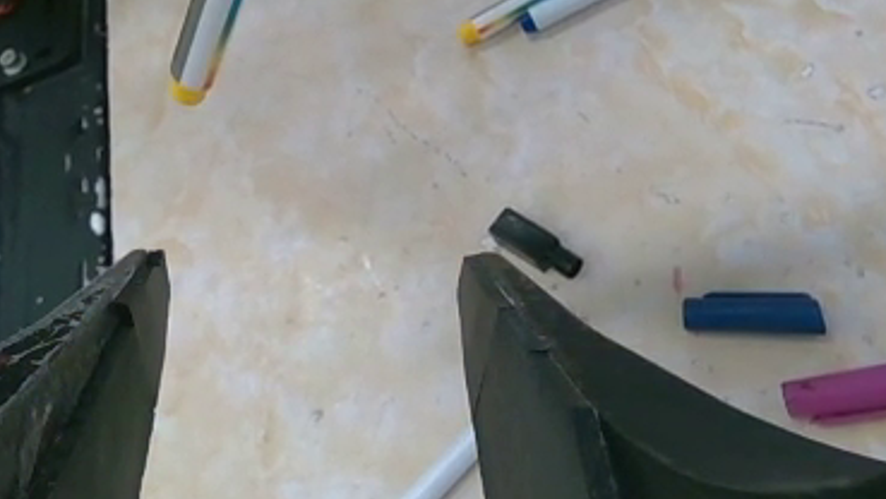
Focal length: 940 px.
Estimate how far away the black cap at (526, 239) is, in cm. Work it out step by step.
Real span ≈ 3.5 cm
Opposite edges: (496, 221), (580, 272)
Span in the image = √((580 − 496)² + (272 − 221)²) = 98 px
Depth = focal length × real span ÷ span in the image = 940 × 3.5 ÷ 98 = 33.6 cm
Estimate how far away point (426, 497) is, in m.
0.311
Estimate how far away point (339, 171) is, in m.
0.396
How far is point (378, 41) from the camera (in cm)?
42.2
